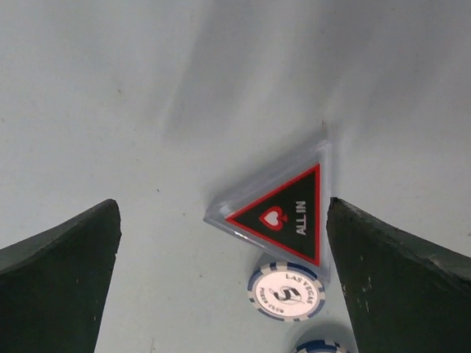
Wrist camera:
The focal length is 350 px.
Is the width of the chip near (285, 287) above 10 cm? (Y/N)
N

Along the viewing direction, how far away is the chip near (285, 287)? Report lengths in cm. Digits only.
18.3

